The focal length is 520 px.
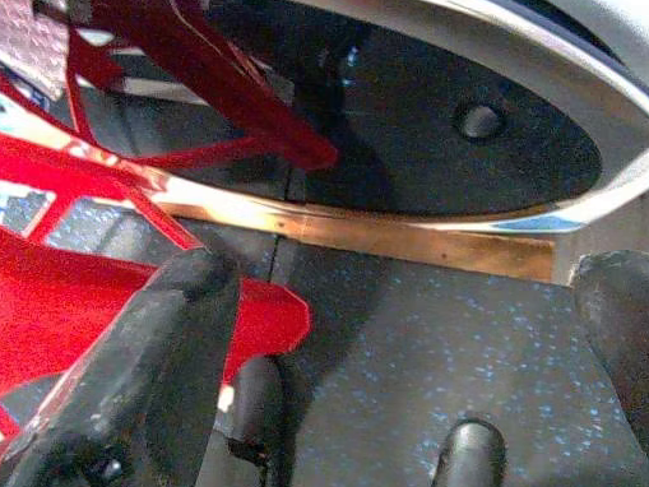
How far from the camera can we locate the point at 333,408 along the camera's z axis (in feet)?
2.045

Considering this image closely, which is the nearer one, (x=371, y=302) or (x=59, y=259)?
(x=59, y=259)

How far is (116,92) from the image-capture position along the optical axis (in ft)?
1.743

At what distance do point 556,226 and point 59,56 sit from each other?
21.42 inches

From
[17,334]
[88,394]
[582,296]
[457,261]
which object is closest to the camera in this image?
[88,394]

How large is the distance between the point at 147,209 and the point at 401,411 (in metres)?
0.382

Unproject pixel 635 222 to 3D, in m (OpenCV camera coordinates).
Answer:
(0.418, -0.028, 0.679)

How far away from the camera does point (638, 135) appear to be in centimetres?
22.6

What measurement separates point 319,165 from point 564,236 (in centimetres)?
35.3

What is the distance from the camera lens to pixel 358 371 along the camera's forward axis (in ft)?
2.041

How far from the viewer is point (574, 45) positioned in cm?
17.2

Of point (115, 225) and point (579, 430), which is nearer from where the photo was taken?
point (579, 430)

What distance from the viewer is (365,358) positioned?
62.3 centimetres

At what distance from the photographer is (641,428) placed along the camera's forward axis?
8.5 cm

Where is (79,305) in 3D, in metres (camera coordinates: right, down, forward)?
(-0.157, 0.040, 0.330)

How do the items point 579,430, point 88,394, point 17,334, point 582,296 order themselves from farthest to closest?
1. point 579,430
2. point 17,334
3. point 582,296
4. point 88,394

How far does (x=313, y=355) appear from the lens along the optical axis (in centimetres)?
63.7

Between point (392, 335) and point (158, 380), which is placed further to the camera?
point (392, 335)

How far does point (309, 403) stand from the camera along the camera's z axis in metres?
0.631

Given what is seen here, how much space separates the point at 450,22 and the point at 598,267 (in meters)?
0.113

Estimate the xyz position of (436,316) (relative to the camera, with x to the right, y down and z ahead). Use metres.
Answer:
(0.134, 0.087, 0.611)

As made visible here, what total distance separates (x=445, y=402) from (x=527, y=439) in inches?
3.72

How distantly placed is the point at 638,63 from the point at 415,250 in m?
0.471
